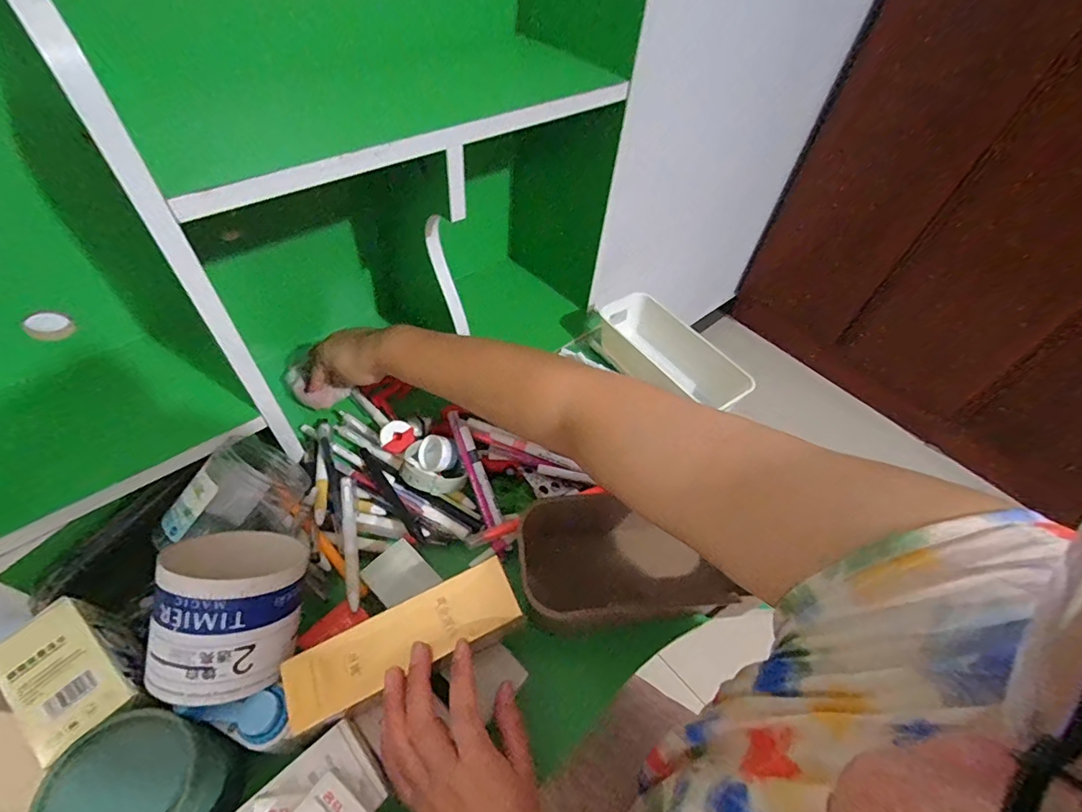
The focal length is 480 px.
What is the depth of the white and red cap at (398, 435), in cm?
52.8
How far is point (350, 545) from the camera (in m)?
0.450
